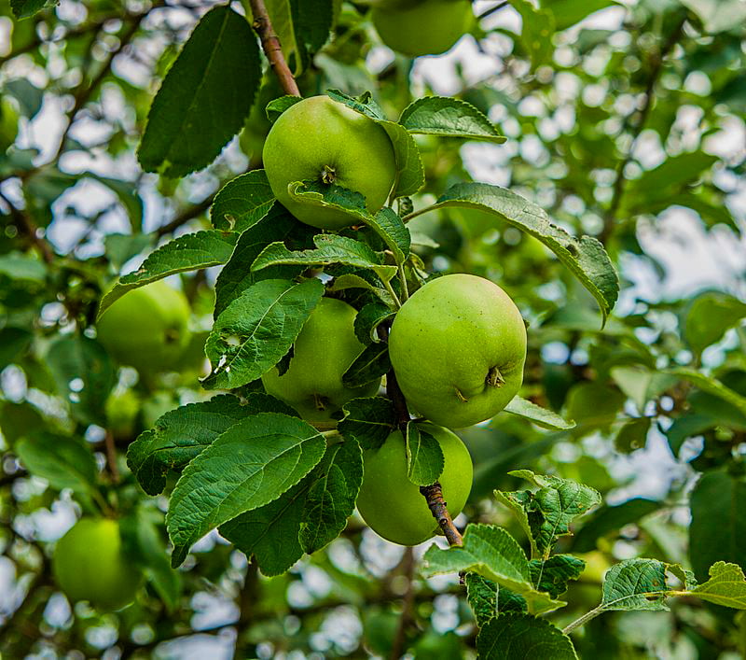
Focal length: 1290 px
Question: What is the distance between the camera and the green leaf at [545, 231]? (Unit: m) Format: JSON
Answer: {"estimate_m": 0.599}

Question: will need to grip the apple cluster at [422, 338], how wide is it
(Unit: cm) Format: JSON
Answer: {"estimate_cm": 11.5}

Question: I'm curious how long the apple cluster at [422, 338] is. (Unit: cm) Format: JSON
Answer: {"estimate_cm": 19.7}

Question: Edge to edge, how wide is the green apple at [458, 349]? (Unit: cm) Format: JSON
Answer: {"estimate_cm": 6.7}

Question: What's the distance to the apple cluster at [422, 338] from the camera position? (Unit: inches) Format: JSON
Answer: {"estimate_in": 22.0}

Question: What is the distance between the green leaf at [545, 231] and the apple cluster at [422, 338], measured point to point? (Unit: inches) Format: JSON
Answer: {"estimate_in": 3.4}

